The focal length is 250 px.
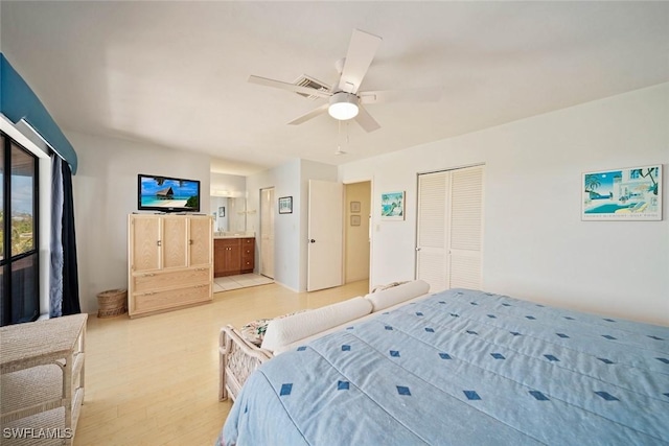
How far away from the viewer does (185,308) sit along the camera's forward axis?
3488mm

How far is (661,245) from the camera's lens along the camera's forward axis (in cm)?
196

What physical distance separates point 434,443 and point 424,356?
1.54 feet

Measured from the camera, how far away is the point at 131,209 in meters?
3.50

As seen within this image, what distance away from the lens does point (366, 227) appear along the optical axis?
548cm

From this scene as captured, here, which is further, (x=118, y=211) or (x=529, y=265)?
(x=118, y=211)

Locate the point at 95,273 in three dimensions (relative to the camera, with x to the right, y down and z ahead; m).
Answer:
(-3.17, 0.67, 3.27)

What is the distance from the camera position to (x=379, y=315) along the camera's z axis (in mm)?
1646

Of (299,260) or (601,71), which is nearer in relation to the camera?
(601,71)

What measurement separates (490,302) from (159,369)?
280cm

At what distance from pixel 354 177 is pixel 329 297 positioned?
2171 mm

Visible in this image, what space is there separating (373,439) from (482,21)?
76.9 inches

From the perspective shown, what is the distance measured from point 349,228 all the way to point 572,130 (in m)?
3.55

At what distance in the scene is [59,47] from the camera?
1532mm

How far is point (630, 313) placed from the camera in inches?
81.4

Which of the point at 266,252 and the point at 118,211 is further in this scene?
the point at 266,252

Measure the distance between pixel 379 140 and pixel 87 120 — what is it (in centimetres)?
338

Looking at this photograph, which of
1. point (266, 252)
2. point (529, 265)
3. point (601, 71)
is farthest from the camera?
point (266, 252)

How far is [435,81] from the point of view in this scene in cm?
190

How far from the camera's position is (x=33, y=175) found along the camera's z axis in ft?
8.37

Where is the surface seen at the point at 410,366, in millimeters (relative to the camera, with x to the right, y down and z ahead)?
(338, 638, 1098)

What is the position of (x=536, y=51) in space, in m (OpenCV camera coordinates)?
(1.28, -1.09, 1.56)

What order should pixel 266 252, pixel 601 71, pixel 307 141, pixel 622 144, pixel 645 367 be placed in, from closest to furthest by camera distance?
pixel 645 367
pixel 601 71
pixel 622 144
pixel 307 141
pixel 266 252
